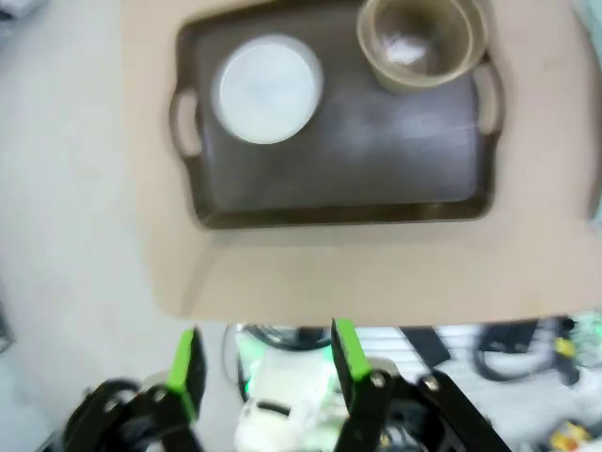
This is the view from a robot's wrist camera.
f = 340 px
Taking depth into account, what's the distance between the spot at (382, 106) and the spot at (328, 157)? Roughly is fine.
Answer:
Straight line: 9 cm.
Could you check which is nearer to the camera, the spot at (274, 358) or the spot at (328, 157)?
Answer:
Should be the spot at (328, 157).
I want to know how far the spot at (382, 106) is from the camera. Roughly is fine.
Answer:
Around 38 cm.
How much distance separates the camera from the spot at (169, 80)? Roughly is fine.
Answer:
44 cm.
